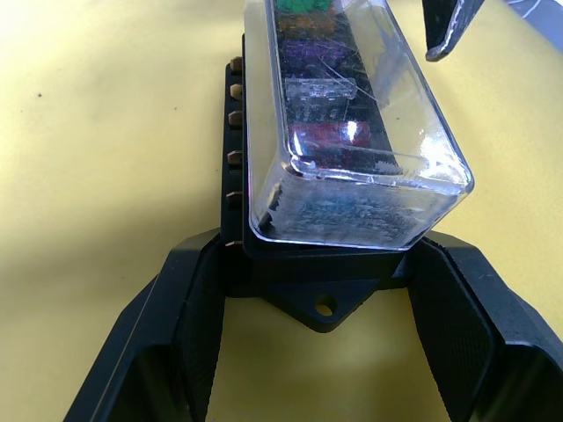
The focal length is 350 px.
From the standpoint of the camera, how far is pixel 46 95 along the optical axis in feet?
0.474

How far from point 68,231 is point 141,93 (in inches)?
2.63

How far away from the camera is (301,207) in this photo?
67 mm

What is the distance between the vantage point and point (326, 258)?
3.02 inches

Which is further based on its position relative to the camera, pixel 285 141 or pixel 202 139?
pixel 202 139

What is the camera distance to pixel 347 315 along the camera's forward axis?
8.6cm

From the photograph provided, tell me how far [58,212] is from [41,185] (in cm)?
1.5

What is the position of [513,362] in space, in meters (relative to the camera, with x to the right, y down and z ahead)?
(0.038, 0.026, 0.057)

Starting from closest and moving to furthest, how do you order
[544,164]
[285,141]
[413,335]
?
[285,141] → [413,335] → [544,164]

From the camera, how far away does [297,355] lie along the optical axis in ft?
0.292

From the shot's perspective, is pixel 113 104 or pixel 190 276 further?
pixel 113 104

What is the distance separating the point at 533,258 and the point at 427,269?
0.160ft

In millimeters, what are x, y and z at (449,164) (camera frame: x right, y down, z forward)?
(34, -9, 71)

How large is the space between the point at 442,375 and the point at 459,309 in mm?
16

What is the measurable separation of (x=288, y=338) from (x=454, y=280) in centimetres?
4.4

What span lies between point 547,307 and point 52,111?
18.5cm

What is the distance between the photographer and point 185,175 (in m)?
0.119

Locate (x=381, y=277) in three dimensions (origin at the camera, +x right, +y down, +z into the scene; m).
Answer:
(0.025, 0.017, 0.087)

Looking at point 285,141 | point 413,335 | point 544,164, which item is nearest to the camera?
point 285,141

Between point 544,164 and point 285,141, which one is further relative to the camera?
point 544,164

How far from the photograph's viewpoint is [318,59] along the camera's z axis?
8.9 cm

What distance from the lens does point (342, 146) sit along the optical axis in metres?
0.066

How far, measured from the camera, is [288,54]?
3.45 inches
